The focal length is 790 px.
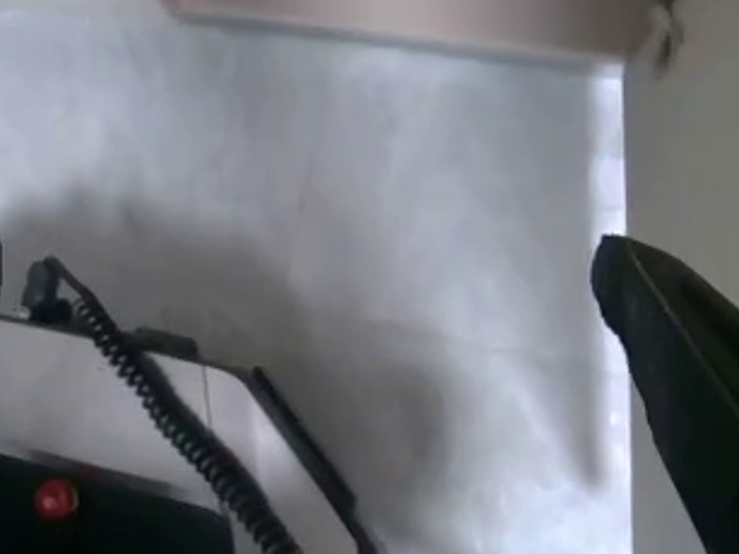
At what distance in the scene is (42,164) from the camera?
80.5 centimetres

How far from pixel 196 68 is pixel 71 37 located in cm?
14.9

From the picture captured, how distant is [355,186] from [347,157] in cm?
3.0

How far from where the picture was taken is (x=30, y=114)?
810 mm

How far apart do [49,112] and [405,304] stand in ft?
1.41

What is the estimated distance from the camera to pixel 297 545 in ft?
1.73

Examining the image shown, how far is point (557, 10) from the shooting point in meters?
0.65

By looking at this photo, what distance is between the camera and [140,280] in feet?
2.59

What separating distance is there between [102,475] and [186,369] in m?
0.10

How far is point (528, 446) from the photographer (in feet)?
2.47

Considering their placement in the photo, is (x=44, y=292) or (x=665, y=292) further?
(x=44, y=292)

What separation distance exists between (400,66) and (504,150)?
130 mm

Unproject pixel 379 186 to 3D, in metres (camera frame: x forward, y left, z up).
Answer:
(0.781, -0.006, 0.088)

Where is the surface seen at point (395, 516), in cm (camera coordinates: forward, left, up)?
(75.6, -2.1, -22.6)

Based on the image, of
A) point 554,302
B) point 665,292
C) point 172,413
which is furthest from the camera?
point 554,302

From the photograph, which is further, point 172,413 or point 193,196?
point 193,196

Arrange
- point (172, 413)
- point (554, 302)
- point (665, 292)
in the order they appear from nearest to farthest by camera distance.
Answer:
point (665, 292) < point (172, 413) < point (554, 302)

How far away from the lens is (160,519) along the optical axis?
0.54 meters

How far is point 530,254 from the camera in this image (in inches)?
30.18

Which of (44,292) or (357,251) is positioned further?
(357,251)

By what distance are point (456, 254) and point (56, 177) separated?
0.42 metres

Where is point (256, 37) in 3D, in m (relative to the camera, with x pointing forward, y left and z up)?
(0.801, 0.118, 0.246)

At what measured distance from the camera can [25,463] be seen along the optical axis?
1.800 feet
